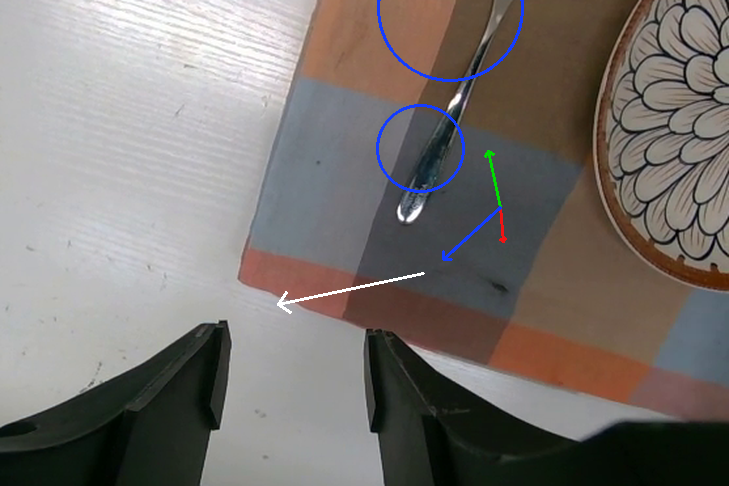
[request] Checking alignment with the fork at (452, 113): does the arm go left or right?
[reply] Right.
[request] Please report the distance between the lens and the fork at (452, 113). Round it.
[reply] About 28cm.
